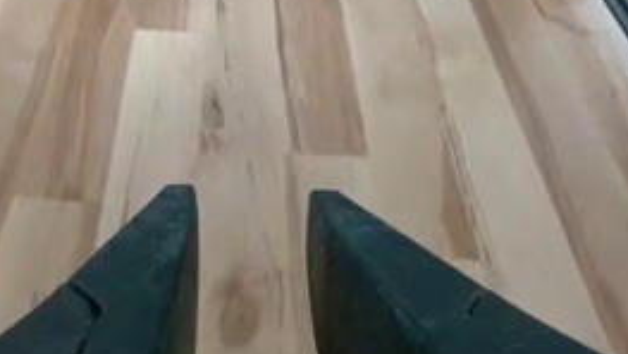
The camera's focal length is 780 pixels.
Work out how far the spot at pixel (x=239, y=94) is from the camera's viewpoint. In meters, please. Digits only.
0.445
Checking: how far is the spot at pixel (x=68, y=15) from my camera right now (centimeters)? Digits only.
47.7
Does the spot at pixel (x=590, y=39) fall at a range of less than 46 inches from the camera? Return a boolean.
true
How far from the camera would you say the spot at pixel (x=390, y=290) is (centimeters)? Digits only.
7.9
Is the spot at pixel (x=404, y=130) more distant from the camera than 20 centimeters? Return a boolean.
true
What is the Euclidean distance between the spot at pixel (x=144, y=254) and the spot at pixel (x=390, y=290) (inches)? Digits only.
1.0
